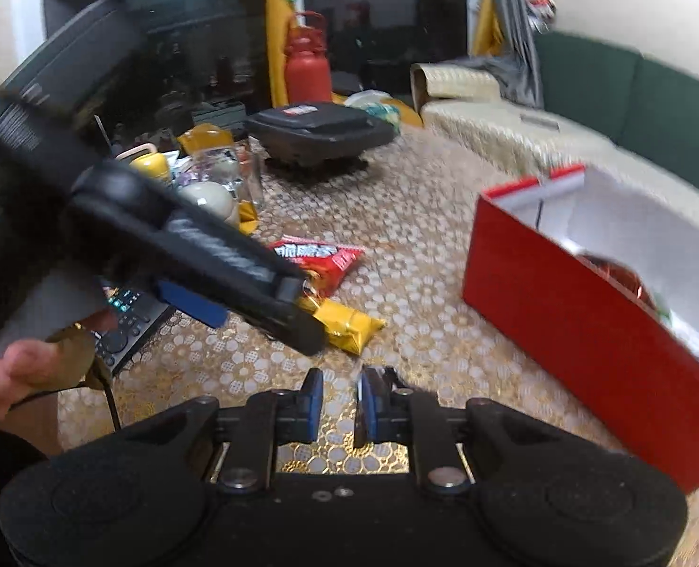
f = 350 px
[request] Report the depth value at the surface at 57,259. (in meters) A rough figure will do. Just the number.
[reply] 0.09
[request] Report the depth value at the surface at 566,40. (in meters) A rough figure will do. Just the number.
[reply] 1.13
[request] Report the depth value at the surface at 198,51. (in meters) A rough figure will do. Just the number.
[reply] 1.72
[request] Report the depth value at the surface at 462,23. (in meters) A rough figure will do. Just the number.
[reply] 1.51
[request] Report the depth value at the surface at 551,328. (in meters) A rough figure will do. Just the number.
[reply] 0.23
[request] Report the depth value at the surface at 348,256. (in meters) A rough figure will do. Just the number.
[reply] 0.34
